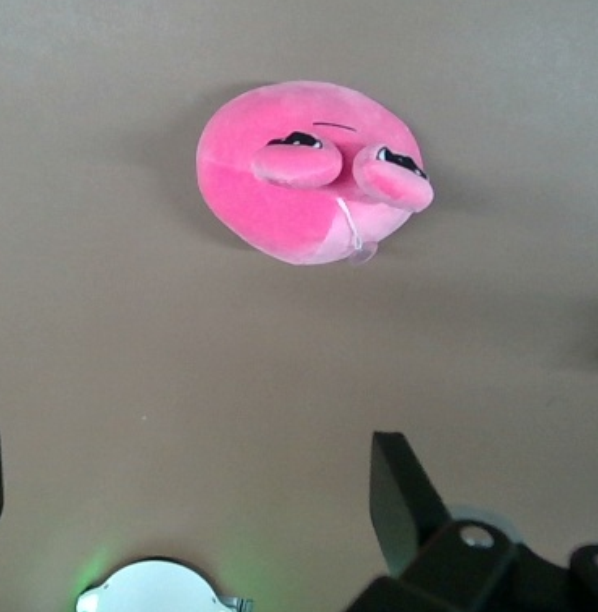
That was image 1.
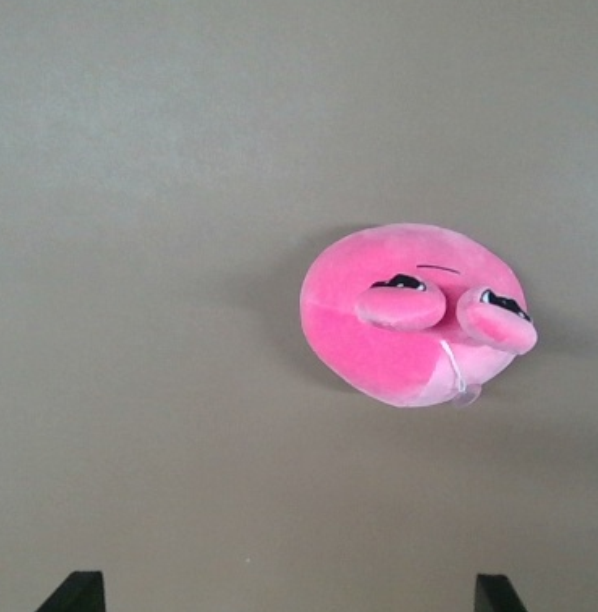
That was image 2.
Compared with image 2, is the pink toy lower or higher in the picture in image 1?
Higher.
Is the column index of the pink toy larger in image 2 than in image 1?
Yes.
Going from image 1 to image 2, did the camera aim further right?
No.
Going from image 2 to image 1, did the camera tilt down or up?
Down.
